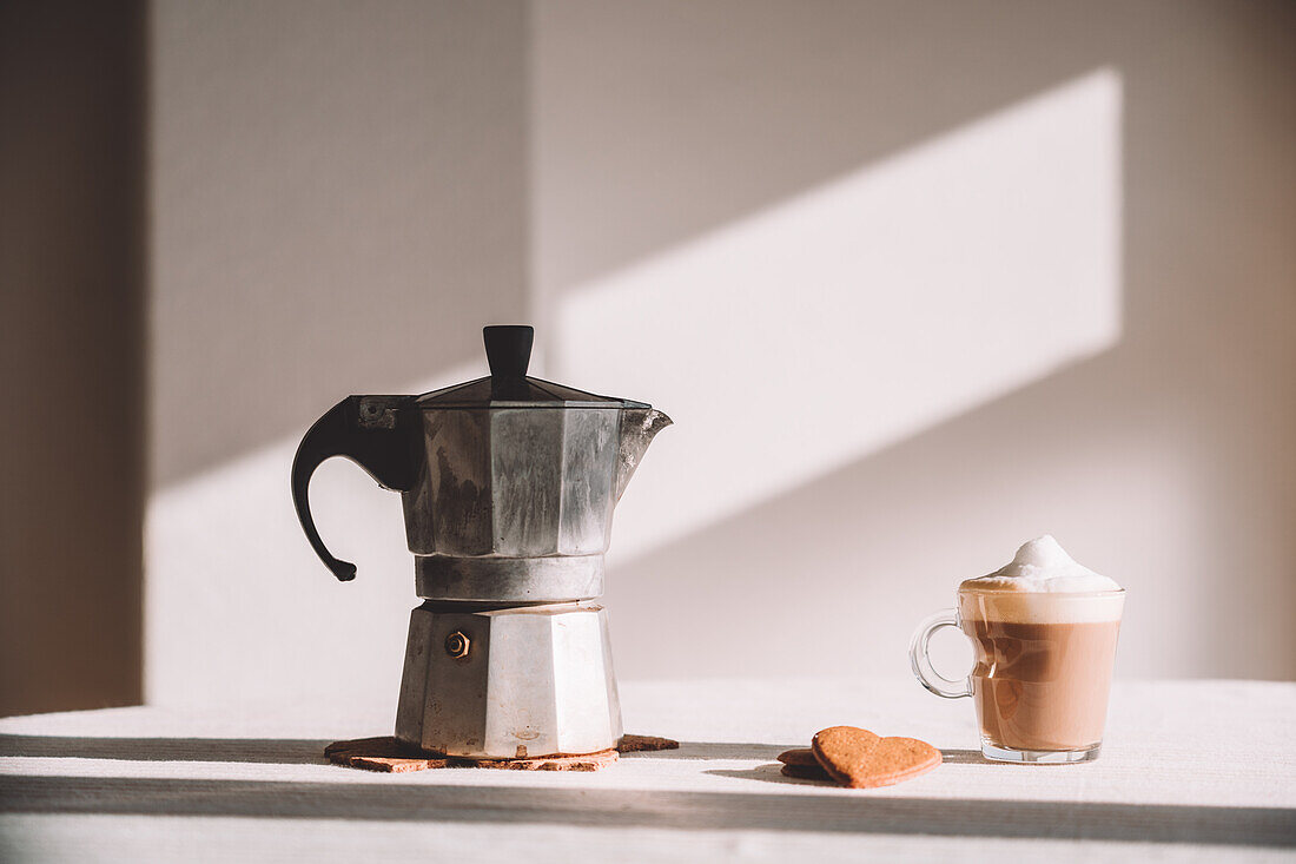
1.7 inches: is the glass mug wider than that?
yes

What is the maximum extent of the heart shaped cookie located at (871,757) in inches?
2.0 inches

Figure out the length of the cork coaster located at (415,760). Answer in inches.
5.5 inches

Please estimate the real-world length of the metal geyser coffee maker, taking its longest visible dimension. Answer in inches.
6.7 inches

